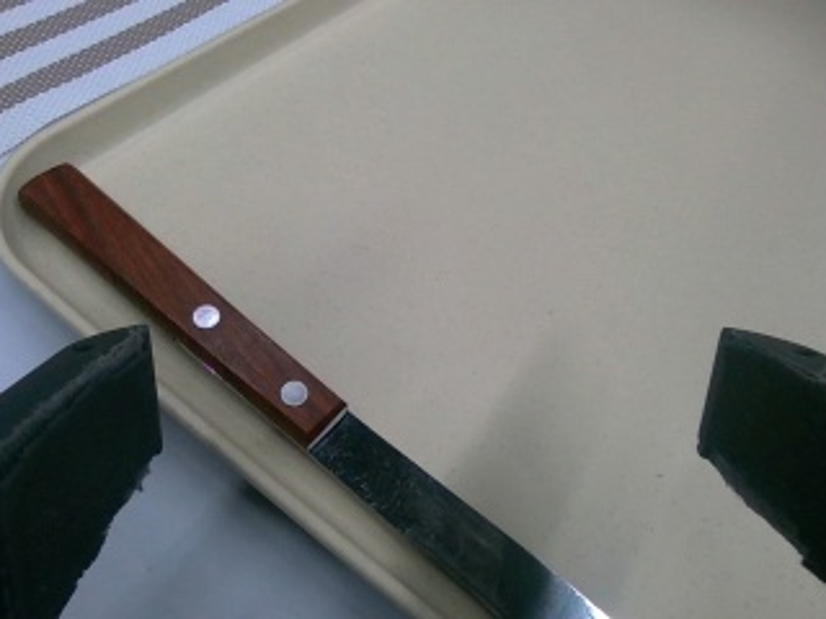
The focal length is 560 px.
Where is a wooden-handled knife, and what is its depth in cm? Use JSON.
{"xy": [220, 339], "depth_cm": 12.6}
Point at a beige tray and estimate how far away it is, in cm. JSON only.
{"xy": [556, 194], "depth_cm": 18.2}
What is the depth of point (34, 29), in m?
0.192
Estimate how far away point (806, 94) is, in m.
0.241
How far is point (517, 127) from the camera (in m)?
0.198
